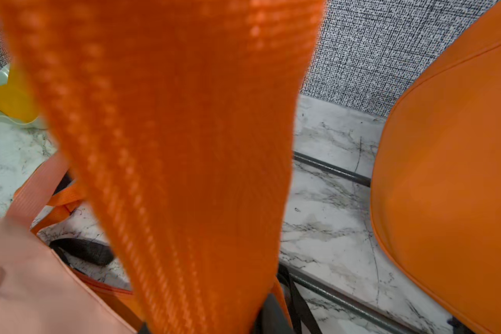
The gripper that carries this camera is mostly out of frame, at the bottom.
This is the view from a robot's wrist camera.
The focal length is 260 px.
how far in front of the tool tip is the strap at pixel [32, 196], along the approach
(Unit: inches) 9.1
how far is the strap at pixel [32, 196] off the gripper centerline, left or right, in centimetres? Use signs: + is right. -24.9
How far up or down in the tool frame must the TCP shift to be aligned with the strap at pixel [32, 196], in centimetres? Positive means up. -10.4
